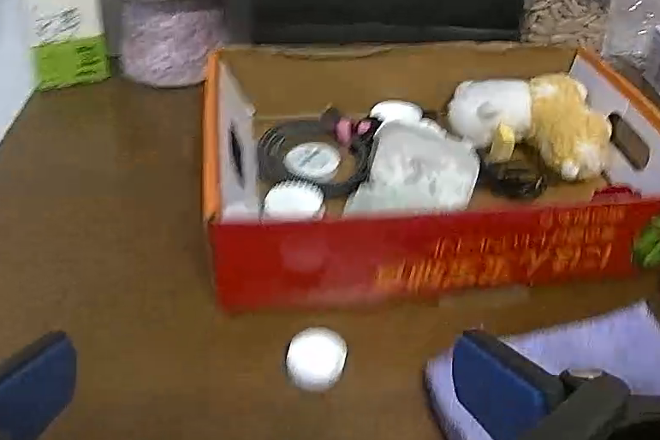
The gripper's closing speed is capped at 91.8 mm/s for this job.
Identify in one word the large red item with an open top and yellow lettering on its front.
Box
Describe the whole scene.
A red open cardboard box sits on a brown table, holding plush toys, a clear plastic item, white lids and some dark items. A round white object lies in front of it, with a purple cloth to the right. Two blue-padded gripper fingers show at the lower edges, and containers stand in the background.
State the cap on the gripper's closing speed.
The gripper's closing speed is capped at 91.8 mm/s.
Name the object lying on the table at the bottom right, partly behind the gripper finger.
A folded purple cloth
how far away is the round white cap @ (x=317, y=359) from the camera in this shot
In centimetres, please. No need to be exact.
32
